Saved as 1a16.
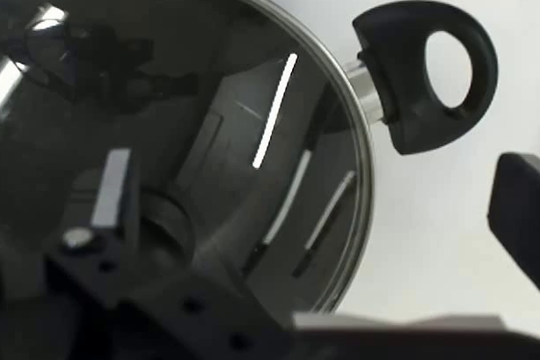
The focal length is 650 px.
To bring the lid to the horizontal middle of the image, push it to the right.
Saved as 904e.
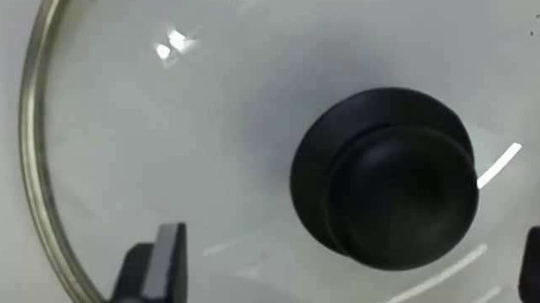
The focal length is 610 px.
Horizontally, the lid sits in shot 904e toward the right.
